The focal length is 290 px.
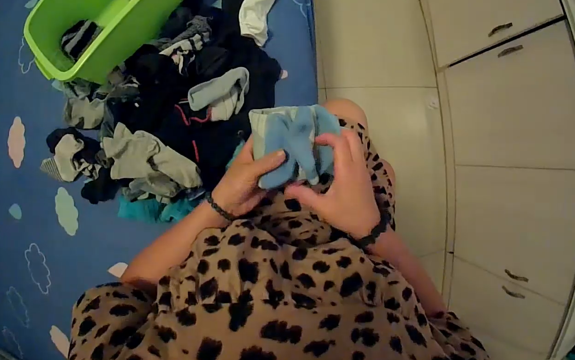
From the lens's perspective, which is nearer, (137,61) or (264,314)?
(264,314)

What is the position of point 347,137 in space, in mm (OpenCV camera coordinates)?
(78, -55, 362)

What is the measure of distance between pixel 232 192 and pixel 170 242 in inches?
4.99

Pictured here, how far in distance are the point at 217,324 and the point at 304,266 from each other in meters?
0.148

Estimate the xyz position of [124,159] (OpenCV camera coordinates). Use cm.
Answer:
(-30.7, -3.0, 47.3)

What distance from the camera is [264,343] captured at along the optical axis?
216 millimetres

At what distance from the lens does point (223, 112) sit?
19.56 inches

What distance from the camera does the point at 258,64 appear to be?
1.751 ft

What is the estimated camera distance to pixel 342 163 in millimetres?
356

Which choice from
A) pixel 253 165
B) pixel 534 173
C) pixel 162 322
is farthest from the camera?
pixel 534 173

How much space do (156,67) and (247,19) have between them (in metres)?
0.210

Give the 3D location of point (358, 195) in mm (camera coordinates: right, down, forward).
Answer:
(91, 22, 360)

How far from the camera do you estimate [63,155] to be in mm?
494

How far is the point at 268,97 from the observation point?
56.7 centimetres

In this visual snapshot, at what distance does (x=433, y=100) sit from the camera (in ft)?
4.033

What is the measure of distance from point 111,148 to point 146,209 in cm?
14.5

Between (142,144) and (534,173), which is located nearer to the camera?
(142,144)

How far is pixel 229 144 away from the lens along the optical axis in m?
0.525

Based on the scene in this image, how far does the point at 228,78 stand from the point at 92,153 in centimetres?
34.1

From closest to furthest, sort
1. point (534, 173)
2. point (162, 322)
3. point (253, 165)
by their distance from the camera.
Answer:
point (162, 322), point (253, 165), point (534, 173)

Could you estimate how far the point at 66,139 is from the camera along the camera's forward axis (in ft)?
1.554

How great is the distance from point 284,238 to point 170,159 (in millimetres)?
234
